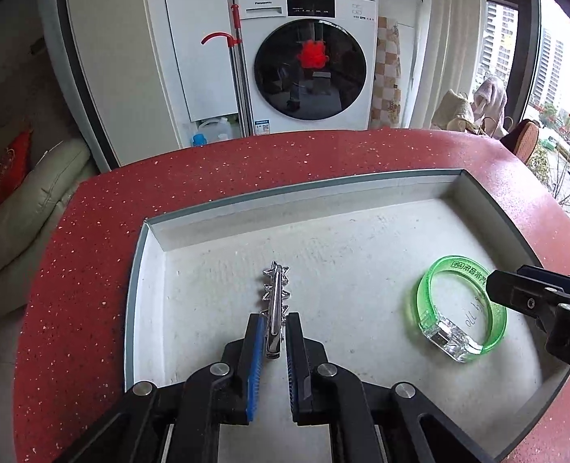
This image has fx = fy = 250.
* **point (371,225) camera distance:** 8 in
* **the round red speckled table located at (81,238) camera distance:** 8 in
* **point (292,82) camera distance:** 37 in
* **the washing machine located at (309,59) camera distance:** 35 in
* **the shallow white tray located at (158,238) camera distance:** 7 in
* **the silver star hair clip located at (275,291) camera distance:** 6 in
